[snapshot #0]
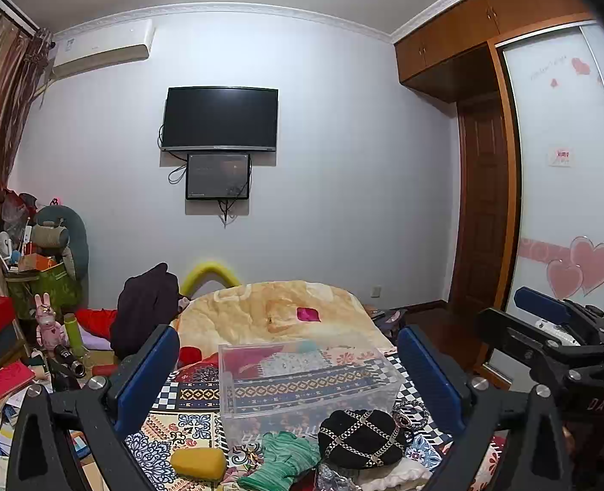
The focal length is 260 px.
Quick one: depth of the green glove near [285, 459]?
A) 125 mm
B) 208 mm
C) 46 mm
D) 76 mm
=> B
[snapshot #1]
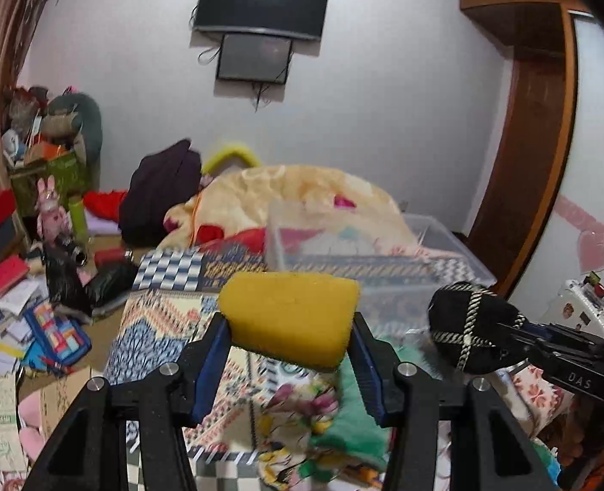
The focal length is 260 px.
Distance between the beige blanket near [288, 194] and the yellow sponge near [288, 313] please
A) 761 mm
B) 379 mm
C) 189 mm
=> A
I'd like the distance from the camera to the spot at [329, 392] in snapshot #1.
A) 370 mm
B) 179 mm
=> B
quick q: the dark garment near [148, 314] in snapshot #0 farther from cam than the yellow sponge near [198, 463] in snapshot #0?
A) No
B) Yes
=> B
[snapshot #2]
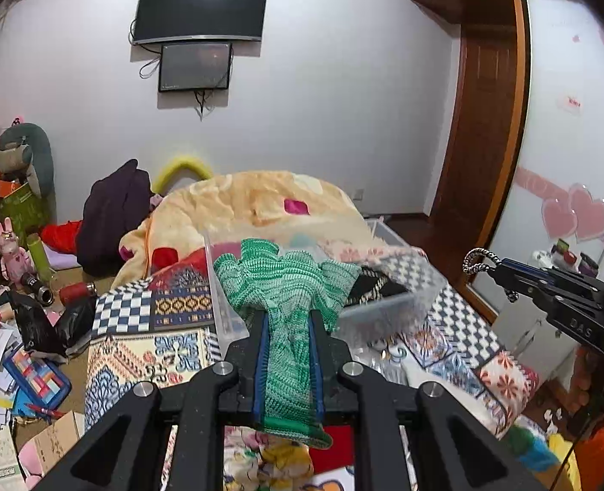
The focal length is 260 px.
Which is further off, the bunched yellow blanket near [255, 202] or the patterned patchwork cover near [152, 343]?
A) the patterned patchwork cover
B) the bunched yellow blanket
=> B
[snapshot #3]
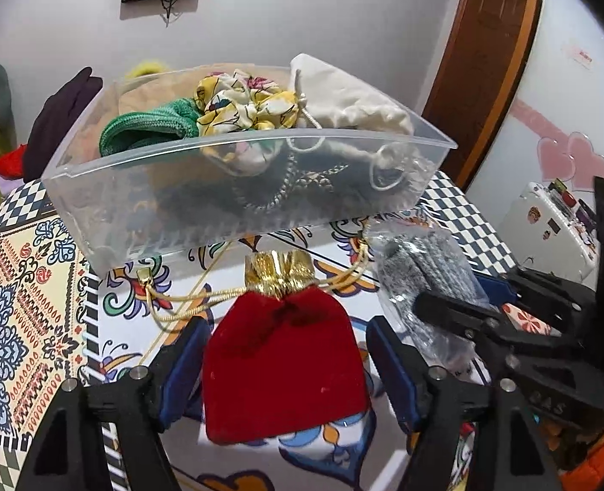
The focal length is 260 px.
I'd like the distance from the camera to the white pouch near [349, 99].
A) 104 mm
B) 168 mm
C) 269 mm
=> B
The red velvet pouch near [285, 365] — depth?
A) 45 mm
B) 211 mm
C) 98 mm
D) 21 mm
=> C
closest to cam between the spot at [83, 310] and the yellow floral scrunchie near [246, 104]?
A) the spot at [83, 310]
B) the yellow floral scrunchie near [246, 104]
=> A
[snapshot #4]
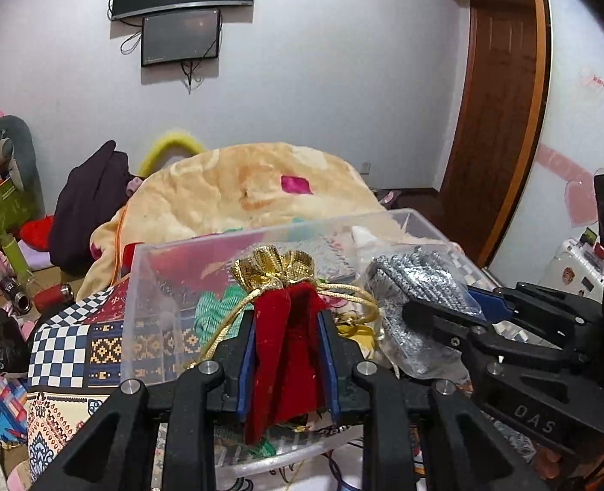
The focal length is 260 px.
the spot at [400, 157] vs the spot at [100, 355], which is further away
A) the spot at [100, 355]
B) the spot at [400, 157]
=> B
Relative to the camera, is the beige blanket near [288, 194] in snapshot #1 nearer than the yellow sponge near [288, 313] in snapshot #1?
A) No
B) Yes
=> A
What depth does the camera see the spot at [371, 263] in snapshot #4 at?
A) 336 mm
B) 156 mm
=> B
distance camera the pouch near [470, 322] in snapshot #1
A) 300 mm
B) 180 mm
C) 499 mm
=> B
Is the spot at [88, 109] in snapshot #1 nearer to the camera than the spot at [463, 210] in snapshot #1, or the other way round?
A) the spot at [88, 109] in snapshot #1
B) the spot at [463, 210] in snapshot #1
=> A
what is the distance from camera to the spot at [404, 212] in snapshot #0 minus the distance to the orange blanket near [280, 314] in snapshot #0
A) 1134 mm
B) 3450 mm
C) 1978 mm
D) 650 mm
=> A
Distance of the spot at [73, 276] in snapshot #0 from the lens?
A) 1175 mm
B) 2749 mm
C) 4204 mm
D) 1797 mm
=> A
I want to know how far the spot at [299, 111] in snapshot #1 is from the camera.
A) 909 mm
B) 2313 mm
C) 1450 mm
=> C
